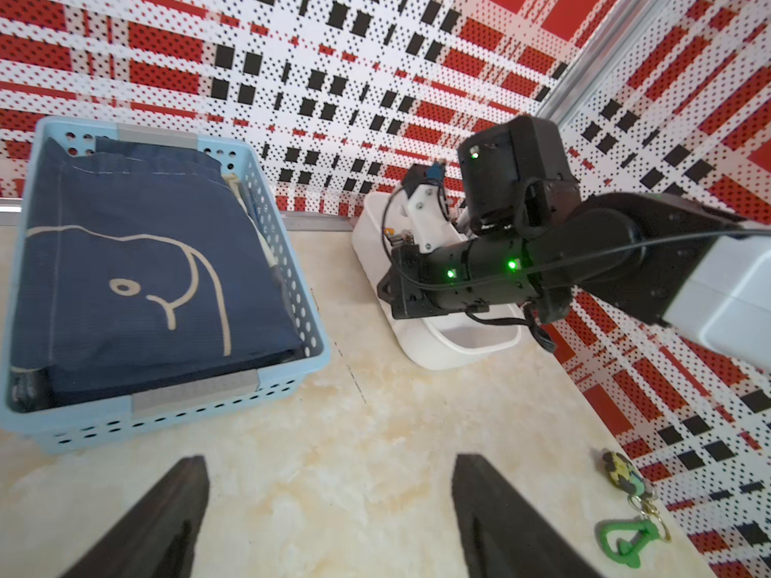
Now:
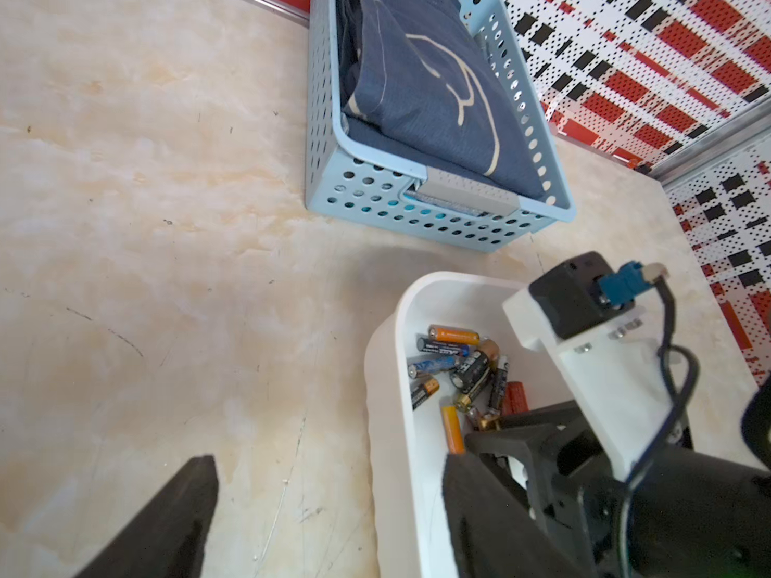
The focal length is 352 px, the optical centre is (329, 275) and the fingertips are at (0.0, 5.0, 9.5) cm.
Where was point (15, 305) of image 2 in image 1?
out of view
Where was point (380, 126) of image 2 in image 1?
[73, 370]
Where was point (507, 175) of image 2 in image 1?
[251, 346]
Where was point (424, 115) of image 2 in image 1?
[118, 342]
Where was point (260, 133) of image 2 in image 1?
out of view
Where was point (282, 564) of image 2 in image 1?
out of view
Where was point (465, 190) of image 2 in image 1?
[188, 396]
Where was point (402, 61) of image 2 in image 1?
[83, 297]
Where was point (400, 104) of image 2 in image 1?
[77, 349]
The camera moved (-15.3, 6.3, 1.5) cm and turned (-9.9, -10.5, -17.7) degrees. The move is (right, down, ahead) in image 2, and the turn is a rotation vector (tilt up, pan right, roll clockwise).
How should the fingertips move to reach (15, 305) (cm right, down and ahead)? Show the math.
Match in image 1: out of view, so can't triangulate
Depth by eye ≈ 18.6 cm
Right of the camera = (x − centre x) × depth / focal length = (15 − 329) × 18.6 / 352 = -16.6 cm
Down from the camera = (y − centre y) × depth / focal length = (305 − 275) × 18.6 / 352 = 1.6 cm
From the fingertips = (right, down, depth) − fingertips = (-16.6, 1.6, 18.6) − (0.0, 5.0, 9.5) = (-16.6, -3.4, 9.1) cm
Would the fingertips close on that exact spot? no
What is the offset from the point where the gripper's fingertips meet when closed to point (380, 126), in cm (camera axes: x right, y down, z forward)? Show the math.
Match in image 1: (73, 370)
Lens distortion: small
Corrected for the turn = (73, 370) rotated by (9.9, 10.5, 17.7) degrees = (157, 239)
Shift in x = 157 − 380 = -223 px
Pixels from centre = 157 − 329 = -172 px
Depth = (focal length × move right − pixels from centre × move ahead) / shift = (352 × (-15.3) − (-172) × 1.5) / (-223) = (-5385.6 − (-258)) / (-223) = -5127.6 / (-223) = 23.0 cm
Right of the camera ≈ 3.3 cm
Down from the camera ≈ -9.1 cm
From the fingertips = (right, down, depth) − fingertips = (3.3, -9.1, 23.0) − (0.0, 5.0, 9.5) = (3.3, -14.1, 13.5) cm
Would the fingertips close on that exact spot? no
